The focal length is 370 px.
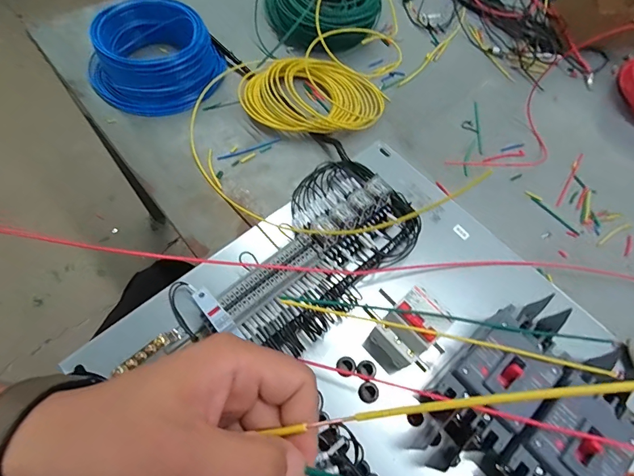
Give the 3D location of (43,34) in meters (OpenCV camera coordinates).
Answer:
(-0.479, -0.355, 0.648)

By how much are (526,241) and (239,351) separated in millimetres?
493

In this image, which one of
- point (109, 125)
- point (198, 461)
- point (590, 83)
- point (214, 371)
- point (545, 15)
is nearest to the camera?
point (198, 461)

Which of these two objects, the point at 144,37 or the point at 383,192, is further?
the point at 144,37

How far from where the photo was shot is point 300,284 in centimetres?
42.5

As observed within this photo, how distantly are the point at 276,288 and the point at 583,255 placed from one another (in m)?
0.436

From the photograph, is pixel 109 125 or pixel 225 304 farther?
pixel 109 125

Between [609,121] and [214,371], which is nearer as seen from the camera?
[214,371]

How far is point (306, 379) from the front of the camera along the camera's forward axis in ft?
0.643

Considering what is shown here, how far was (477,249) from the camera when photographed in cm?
49.6

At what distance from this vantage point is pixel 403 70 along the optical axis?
67.7 cm

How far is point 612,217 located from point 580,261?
0.100 m

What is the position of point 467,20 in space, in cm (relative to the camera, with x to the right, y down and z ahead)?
(30.7, -44.3, 75.2)

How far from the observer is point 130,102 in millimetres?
575

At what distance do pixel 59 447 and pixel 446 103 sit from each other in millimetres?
674

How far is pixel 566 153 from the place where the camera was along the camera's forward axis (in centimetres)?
60.9

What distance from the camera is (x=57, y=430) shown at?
0.164 meters

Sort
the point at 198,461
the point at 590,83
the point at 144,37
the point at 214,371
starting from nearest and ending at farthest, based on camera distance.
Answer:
the point at 198,461
the point at 214,371
the point at 144,37
the point at 590,83

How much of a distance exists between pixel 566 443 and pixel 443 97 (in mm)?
534

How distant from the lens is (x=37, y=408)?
170mm

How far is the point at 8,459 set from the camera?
0.515ft

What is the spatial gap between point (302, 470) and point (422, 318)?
0.772 ft

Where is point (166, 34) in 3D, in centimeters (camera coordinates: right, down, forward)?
(-26.5, -35.7, 65.1)
